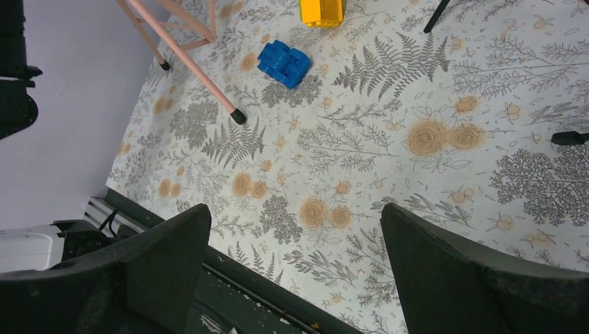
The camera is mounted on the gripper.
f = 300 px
1. 200 mm: is the point at [311, 226] farther than that from the camera? (yes/no)
yes
2. Which of the point at [208, 52] and the point at [412, 250] is at the greater distance from the camera?
point at [208, 52]
3. What distance is the point at [562, 170] from the camera at? [millimetres] Roughly is fine. Digits only.
277
